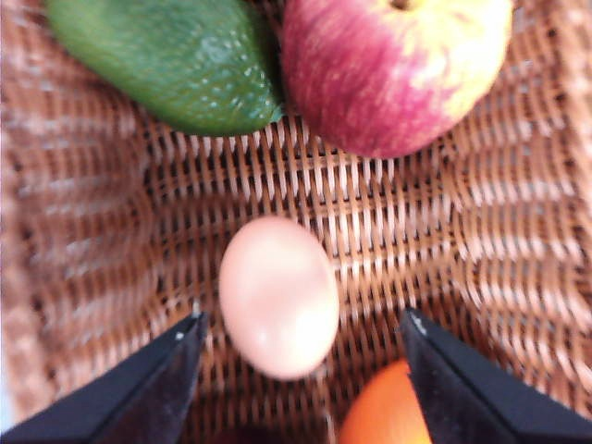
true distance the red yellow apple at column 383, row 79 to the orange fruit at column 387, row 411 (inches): 4
